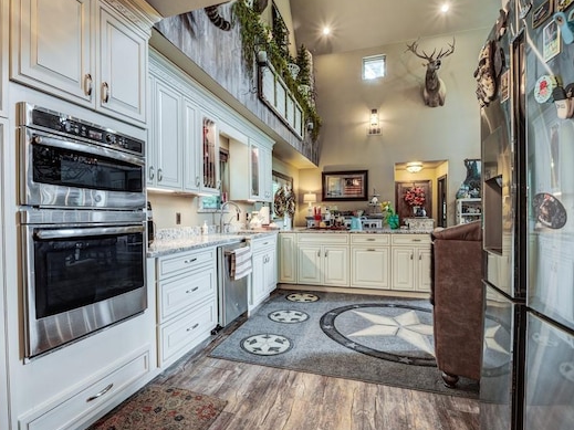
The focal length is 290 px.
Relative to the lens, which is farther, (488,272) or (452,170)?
(452,170)

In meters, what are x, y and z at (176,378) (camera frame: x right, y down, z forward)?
(-0.75, 1.12, 1.97)

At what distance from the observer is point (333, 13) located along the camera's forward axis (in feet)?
20.3

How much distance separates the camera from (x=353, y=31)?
636 cm

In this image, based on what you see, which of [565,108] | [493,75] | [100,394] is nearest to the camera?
[565,108]

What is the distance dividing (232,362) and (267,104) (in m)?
2.98

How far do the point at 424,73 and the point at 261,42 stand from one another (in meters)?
4.18

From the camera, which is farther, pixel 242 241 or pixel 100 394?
pixel 242 241

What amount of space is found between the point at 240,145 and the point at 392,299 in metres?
2.89

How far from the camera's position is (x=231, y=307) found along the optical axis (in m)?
2.85

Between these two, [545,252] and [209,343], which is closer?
[545,252]

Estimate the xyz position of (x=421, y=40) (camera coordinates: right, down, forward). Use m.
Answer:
(2.87, -3.70, 6.19)

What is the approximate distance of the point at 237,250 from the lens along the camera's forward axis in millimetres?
2838

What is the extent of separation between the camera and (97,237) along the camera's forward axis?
151 cm

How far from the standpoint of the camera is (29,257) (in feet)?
4.02

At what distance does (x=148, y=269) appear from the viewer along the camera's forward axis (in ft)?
6.12

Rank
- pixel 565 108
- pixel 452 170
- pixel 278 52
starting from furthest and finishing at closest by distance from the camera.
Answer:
1. pixel 452 170
2. pixel 278 52
3. pixel 565 108

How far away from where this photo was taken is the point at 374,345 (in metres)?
2.48

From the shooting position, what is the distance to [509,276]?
993 millimetres

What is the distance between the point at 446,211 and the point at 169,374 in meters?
5.90

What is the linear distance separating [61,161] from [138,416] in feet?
4.58

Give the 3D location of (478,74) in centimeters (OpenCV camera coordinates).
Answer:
(85, -62, 129)

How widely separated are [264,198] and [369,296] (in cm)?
209
